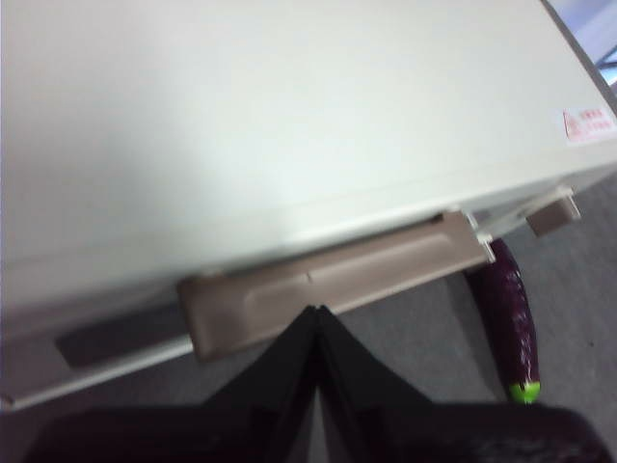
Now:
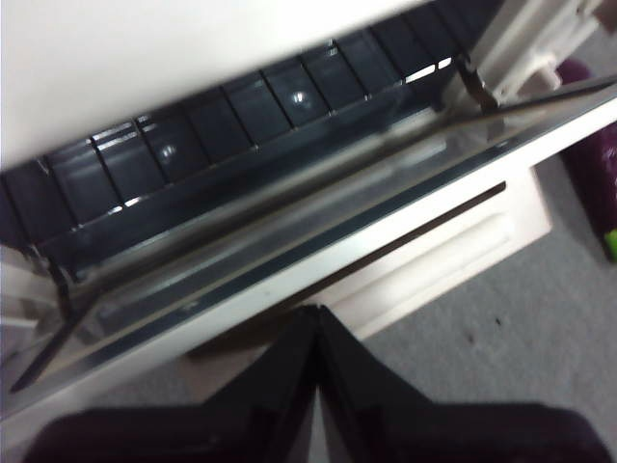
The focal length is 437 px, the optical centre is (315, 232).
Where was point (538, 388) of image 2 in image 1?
out of view
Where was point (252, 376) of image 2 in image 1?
on the gripper
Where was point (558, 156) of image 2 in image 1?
[476, 310]
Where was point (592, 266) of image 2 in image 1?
hidden
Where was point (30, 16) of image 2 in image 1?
[168, 160]
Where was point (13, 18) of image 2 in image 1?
[153, 157]
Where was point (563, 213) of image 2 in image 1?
[478, 360]
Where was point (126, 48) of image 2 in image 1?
[242, 203]
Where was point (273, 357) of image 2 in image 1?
on the gripper
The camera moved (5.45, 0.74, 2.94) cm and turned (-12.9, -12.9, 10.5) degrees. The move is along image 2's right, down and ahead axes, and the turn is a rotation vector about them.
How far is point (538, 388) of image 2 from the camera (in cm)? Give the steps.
Same point in image 1: out of view, so can't triangulate
Estimated depth ≈ 30.2 cm
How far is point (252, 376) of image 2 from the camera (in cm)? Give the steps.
Same point in image 1: it moves with the camera, so can't triangulate
Estimated depth ≈ 8.9 cm
